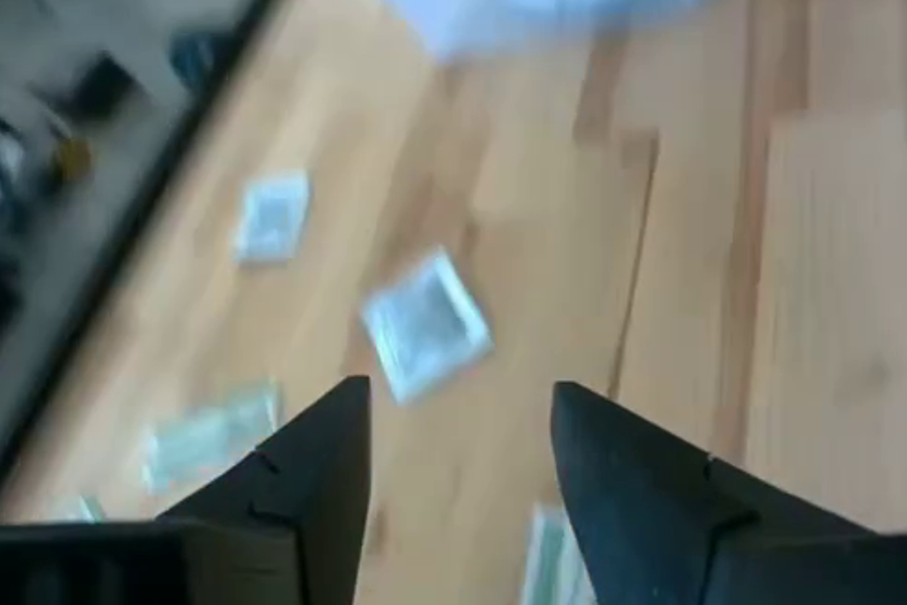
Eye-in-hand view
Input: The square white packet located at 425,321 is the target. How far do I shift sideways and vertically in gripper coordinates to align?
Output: left: 4 mm, down: 51 mm
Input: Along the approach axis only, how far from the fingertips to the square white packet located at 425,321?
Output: 166 mm
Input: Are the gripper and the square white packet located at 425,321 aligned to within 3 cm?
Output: no
